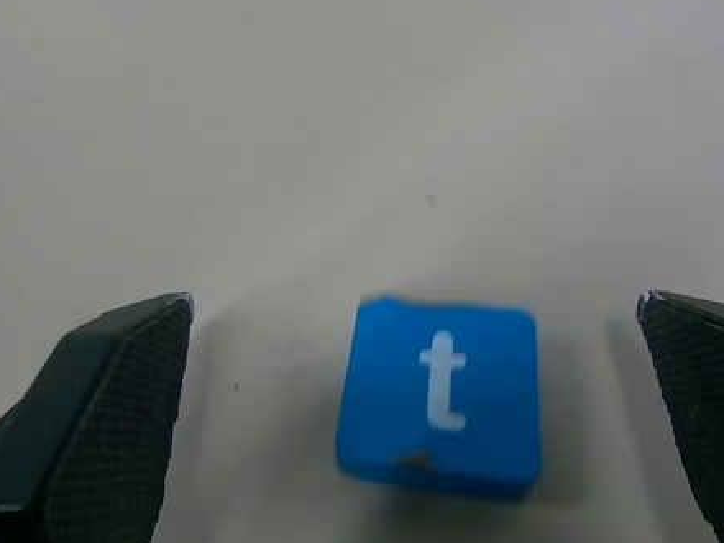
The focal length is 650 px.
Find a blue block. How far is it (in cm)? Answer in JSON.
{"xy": [442, 379], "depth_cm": 10.2}
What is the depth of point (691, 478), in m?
0.084
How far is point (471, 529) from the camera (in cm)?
9.5
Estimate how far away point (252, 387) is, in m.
0.108
